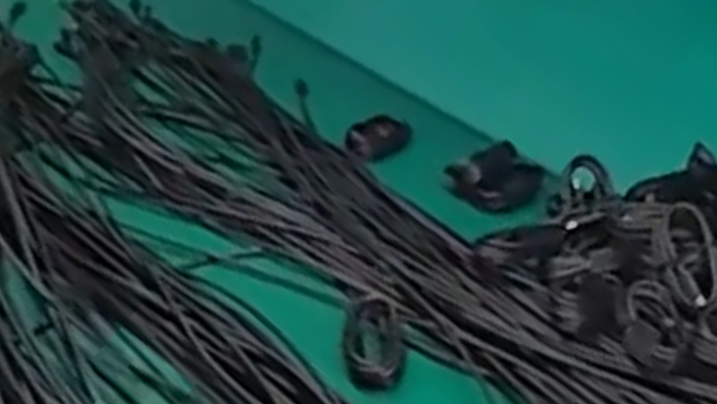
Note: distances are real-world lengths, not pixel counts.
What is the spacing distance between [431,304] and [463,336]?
0.043 meters

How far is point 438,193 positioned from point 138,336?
14.67 inches

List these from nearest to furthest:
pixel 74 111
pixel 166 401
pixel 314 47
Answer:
pixel 166 401, pixel 74 111, pixel 314 47

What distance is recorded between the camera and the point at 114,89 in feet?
3.492

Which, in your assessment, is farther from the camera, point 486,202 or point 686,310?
point 486,202

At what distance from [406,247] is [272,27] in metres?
0.434

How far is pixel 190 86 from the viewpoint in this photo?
1.102m

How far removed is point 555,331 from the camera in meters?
0.767

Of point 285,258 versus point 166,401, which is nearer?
point 166,401

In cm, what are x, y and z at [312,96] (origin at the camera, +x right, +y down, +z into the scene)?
(-4.5, -10.3, 115.5)

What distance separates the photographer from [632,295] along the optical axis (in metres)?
0.766

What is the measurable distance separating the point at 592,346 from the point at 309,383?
188mm

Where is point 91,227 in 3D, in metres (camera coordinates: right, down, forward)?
(-0.194, 0.018, 0.852)

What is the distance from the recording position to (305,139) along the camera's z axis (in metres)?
0.993

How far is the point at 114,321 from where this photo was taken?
2.457 feet

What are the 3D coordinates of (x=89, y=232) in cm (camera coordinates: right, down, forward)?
(-19.3, 2.2, 84.4)

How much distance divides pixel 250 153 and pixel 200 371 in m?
0.309

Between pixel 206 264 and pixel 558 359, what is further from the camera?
pixel 206 264

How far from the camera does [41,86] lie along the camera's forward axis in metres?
1.074

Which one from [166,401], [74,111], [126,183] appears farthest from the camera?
[74,111]

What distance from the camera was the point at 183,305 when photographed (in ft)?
2.486

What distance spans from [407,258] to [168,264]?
171 millimetres

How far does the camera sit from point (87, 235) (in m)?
0.839
